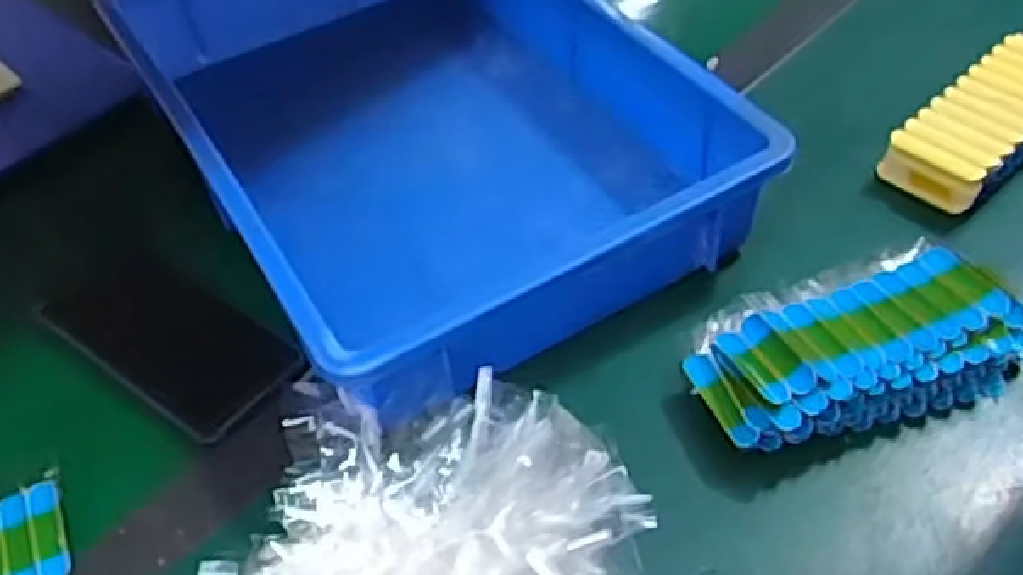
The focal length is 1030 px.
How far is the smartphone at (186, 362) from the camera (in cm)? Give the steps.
Opposite edges: (89, 278), (263, 408)
Real size across the line of sight ≈ 12.6 cm
Size in pixels = √((263 − 89)² + (408 − 278)²) = 217 px
Distance = focal length × real size / size in pixels = 1030 × 12.6 / 217 = 59.8 cm
